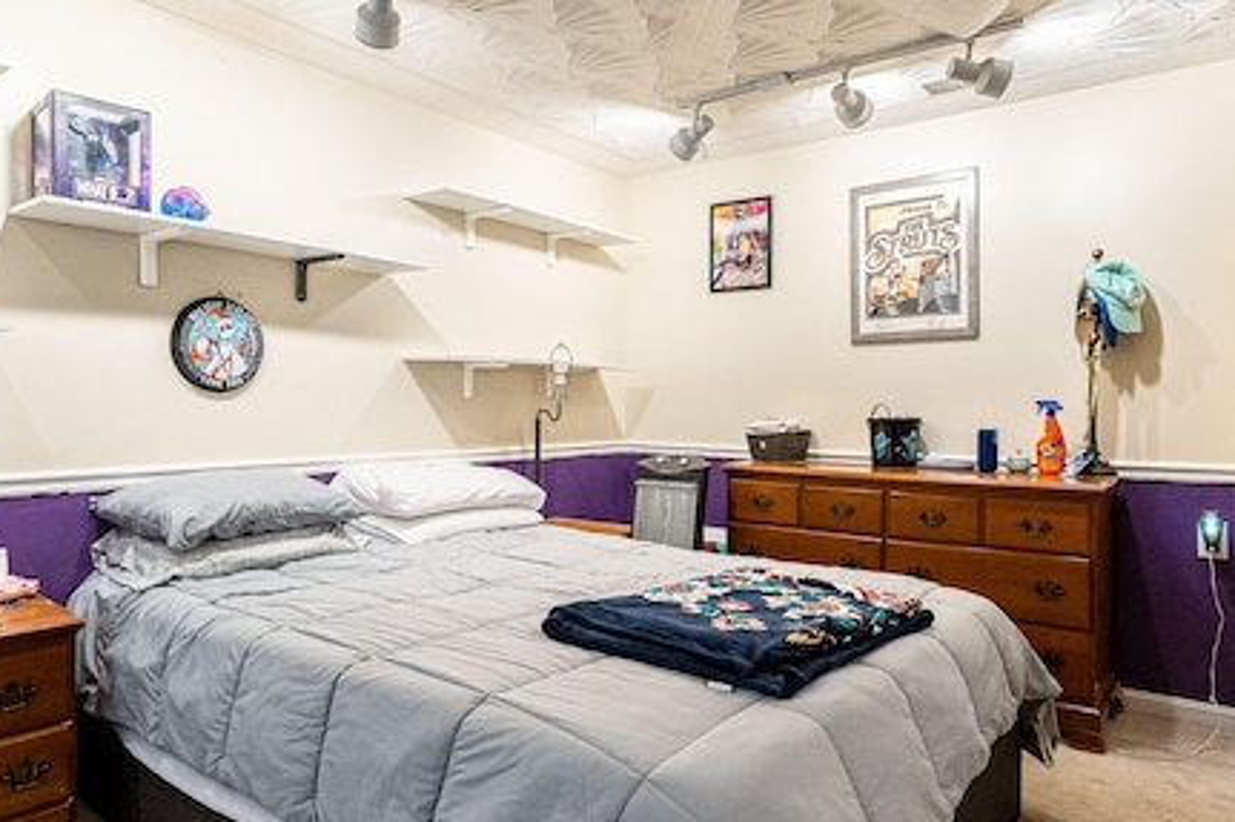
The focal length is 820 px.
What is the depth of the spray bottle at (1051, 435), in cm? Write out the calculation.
Opposite edges: (1053, 400), (1049, 480)
True size: about 33.2 cm
Size in the image = sqrt((1053 - 1049)^2 + (480 - 400)^2) = 80 px
Distance = focal length * true size / size in the image = 820 * 33.2 / 80 = 340.3 cm
